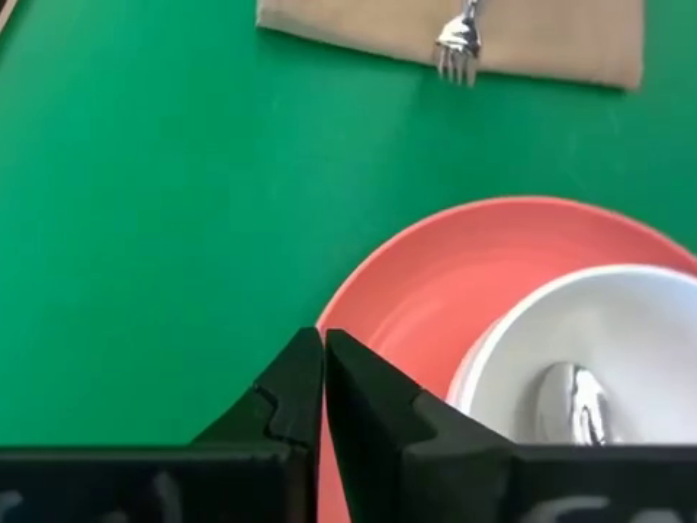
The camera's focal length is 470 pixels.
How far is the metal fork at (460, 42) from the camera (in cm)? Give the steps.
True size ≈ 2.8 cm
Endpoints: (436, 42), (481, 42)
Size in pixels = 481 − 436 = 45 px
Distance from the camera = focal length × true size / size in pixels = 470 × 2.8 / 45 = 29.2 cm
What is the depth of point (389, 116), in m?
0.292
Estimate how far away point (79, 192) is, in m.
0.280
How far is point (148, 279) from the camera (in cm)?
26.8
